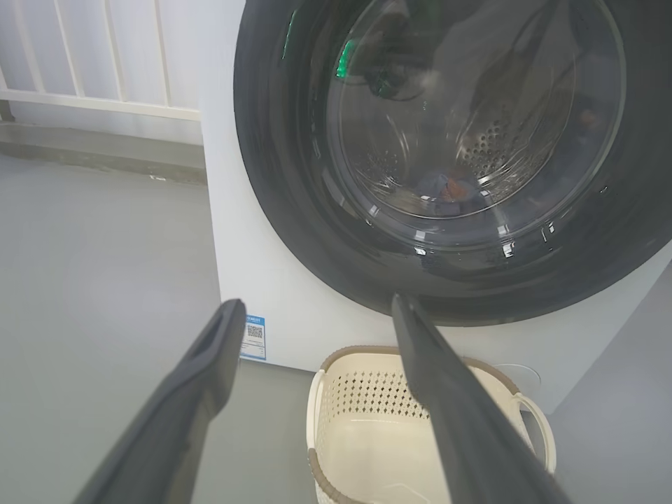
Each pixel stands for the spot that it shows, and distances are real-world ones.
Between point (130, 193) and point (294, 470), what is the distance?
1.097 meters

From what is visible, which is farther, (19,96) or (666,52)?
(19,96)

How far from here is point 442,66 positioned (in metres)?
0.368

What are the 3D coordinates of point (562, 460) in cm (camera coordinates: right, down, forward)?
(37.3, 34.4, 53.7)

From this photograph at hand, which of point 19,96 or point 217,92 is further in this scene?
point 19,96

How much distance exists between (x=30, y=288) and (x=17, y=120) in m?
1.087

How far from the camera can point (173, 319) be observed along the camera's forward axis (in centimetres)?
72.5

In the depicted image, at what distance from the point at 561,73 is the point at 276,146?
30.1 cm

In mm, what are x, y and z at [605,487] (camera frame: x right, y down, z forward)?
(425, 370, 504)

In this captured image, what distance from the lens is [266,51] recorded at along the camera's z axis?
0.331 metres

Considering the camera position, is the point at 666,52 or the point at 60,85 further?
the point at 60,85

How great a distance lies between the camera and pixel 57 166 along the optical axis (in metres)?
1.336

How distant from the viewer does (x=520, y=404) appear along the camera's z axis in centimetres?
47.0

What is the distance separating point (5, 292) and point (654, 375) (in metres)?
1.476

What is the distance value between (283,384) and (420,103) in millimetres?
502

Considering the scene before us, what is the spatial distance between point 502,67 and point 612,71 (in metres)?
0.097

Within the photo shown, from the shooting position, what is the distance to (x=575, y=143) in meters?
0.369

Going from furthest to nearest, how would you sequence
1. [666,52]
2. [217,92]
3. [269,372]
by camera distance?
[269,372]
[217,92]
[666,52]

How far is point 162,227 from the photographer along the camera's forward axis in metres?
1.030

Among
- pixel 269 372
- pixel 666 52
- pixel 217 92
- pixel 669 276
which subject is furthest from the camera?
pixel 669 276

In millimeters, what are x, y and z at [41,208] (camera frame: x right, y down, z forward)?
(-959, -144, 1078)

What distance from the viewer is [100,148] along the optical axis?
49.38 inches

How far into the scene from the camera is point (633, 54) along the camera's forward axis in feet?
0.987
